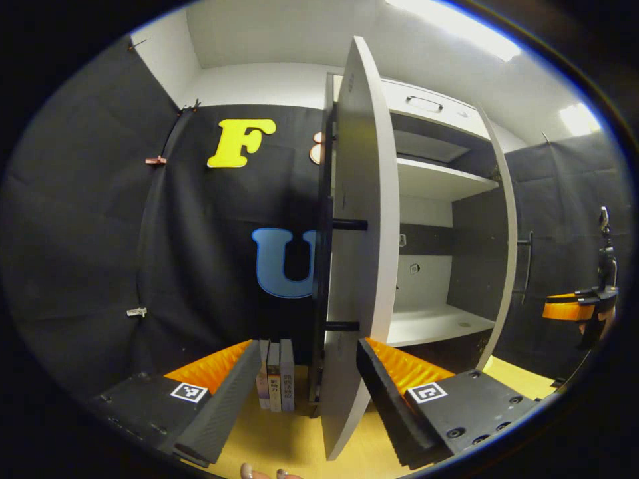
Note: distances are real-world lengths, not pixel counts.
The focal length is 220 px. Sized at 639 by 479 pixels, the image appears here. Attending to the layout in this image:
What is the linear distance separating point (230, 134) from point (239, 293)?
2.844ft

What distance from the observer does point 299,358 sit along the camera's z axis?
2.886ft

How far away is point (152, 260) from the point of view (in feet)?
2.401

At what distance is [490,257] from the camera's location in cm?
49.5

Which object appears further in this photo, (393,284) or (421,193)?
(421,193)

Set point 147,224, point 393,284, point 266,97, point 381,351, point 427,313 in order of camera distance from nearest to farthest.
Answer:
point 381,351 → point 393,284 → point 427,313 → point 147,224 → point 266,97

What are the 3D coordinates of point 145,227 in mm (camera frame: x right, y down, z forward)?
(-766, -66, 710)

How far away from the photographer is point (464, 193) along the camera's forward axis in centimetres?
58.8

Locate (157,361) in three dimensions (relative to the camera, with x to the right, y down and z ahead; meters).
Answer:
(-0.821, 0.711, 0.672)

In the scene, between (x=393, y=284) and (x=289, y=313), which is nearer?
(x=393, y=284)

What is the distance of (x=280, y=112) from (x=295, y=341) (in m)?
1.338

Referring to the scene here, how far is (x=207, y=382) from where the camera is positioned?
76 mm

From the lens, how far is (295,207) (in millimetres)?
921

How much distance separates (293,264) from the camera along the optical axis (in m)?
0.901

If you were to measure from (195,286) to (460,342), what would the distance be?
108.2cm

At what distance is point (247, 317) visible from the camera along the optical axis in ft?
2.781

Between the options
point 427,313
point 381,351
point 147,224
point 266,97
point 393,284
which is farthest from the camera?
point 266,97

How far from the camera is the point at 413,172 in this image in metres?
0.491

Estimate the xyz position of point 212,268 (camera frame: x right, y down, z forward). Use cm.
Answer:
(-45.7, 13.9, 81.7)

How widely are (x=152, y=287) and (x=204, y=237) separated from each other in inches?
14.76

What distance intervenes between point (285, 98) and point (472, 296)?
1404 mm

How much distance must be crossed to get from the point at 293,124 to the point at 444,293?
113.5 cm
